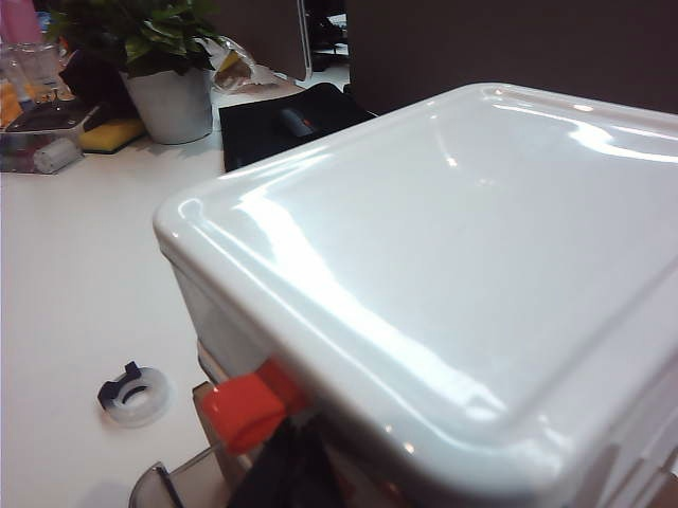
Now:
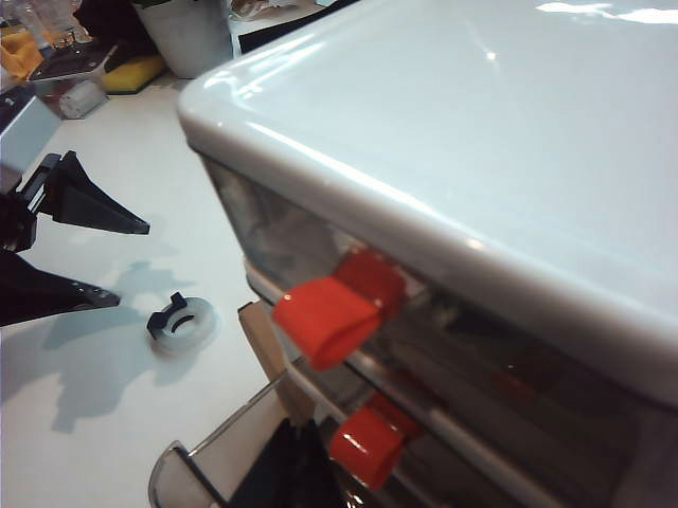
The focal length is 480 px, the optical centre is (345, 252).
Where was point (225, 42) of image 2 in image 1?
[205, 114]
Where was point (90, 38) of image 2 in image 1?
[72, 97]
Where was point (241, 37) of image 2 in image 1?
[221, 110]
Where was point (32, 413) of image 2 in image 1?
out of view
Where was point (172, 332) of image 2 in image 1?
[122, 403]
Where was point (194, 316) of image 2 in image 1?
[146, 387]
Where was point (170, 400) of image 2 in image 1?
[113, 475]
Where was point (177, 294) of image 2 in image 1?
[132, 364]
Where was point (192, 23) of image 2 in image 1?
[175, 95]
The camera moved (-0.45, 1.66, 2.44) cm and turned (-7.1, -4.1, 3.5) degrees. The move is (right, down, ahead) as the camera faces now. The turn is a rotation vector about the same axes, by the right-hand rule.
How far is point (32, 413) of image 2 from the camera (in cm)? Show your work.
In image 1: out of view, so can't triangulate
Estimated depth ≈ 36.9 cm
